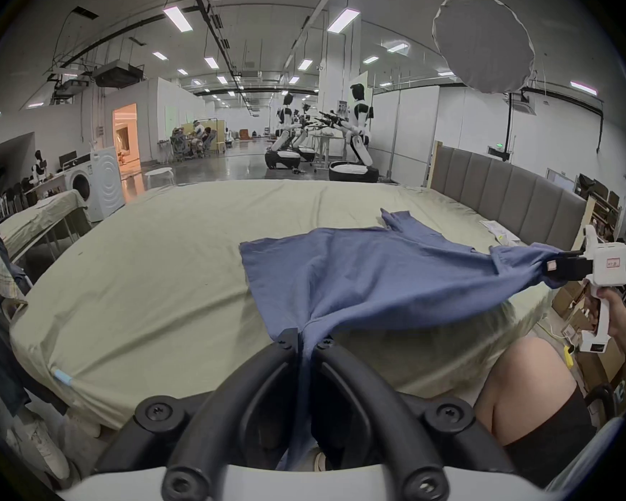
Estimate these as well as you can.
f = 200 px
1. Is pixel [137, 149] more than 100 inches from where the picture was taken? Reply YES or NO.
YES
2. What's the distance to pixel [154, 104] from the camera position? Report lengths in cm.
~408 centimeters
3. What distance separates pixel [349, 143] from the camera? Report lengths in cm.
~267 centimeters
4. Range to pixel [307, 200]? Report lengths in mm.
~812 millimeters
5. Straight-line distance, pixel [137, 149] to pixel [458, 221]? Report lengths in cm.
~855 centimeters
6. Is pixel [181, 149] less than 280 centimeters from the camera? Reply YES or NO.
NO
